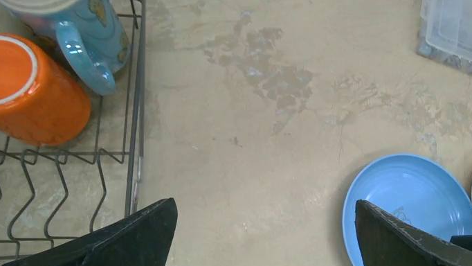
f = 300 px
> Suppose the gripper picks items starting from the bottom of the frame and working up. Which of the blue mug or the orange cup does it pick second? Format: JSON
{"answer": "the blue mug"}
> If this photo were flipped upside down, would the blue mug appear above the orange cup? Format: JSON
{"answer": "no"}
